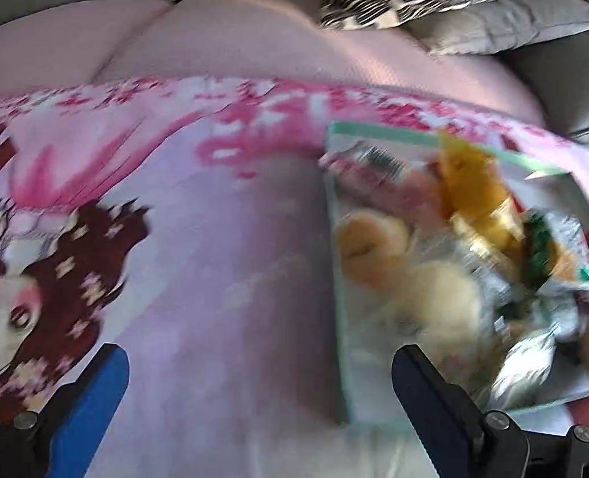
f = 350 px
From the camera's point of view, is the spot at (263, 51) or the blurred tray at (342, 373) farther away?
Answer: the spot at (263, 51)
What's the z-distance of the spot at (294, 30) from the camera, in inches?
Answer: 17.8 inches
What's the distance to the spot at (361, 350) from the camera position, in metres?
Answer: 0.179 metres
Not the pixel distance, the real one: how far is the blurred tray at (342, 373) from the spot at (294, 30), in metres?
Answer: 0.475 metres
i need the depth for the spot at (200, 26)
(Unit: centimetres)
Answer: 46.5 centimetres
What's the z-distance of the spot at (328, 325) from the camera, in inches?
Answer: 7.8 inches
